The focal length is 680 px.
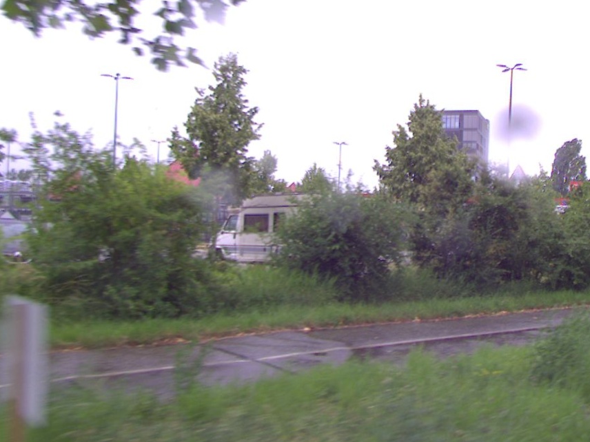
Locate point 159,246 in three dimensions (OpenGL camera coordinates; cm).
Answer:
(-198, -37, -1070)

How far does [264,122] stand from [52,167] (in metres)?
8.60

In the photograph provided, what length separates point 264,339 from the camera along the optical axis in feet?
31.7

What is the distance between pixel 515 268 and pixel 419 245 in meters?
2.51

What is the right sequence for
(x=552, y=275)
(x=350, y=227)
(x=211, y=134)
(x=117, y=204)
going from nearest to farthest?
(x=117, y=204) → (x=350, y=227) → (x=552, y=275) → (x=211, y=134)

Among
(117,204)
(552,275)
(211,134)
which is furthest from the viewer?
(211,134)

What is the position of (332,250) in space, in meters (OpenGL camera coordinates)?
(0.76, -0.57, -13.51)

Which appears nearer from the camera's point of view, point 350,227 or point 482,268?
point 350,227

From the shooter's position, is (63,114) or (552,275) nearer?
(63,114)

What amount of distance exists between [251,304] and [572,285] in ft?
28.9

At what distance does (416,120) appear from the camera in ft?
77.4

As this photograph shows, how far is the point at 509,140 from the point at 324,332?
118 ft

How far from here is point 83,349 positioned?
29.1 feet

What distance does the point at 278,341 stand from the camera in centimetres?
942

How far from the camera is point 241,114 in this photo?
2017cm

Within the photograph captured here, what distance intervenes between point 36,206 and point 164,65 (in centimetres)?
825

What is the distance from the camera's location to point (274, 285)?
12240mm

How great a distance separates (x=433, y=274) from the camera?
14493mm

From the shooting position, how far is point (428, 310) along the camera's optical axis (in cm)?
1220

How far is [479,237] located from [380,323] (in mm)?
3964

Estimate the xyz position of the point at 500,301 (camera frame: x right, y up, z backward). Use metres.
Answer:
(4.16, -1.58, -13.37)

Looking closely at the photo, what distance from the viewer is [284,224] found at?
43.4 feet
